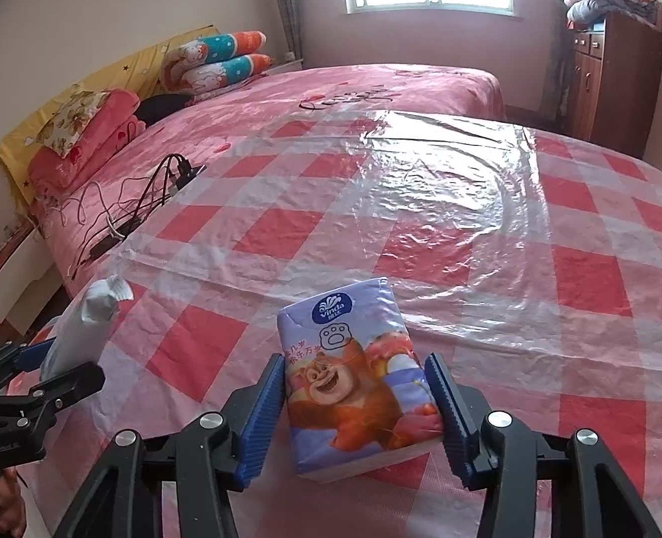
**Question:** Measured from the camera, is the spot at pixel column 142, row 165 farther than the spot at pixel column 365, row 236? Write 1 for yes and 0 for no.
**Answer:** 1

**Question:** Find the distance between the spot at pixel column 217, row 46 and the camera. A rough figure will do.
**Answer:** 1.52 m.

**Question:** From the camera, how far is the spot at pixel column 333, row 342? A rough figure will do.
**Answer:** 0.11 m.

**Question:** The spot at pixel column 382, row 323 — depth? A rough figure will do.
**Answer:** 0.11 m.

